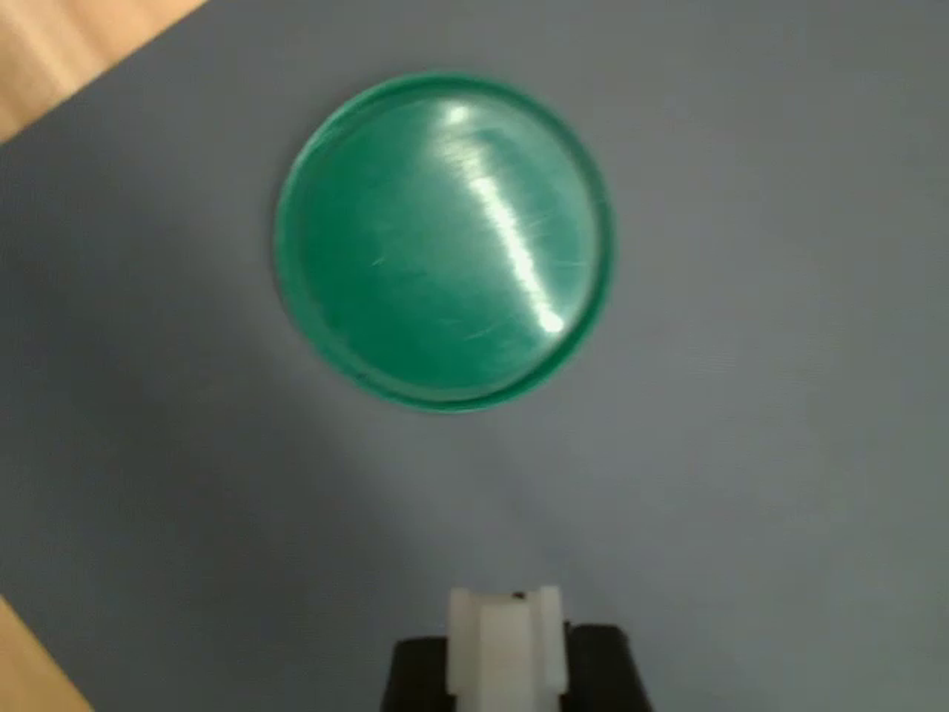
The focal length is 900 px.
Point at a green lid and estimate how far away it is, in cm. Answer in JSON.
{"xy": [441, 242], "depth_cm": 24.1}
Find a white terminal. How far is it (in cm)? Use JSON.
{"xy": [507, 641], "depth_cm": 10.6}
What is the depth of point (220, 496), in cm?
24.5
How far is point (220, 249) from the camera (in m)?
0.240
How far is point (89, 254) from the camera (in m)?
0.238
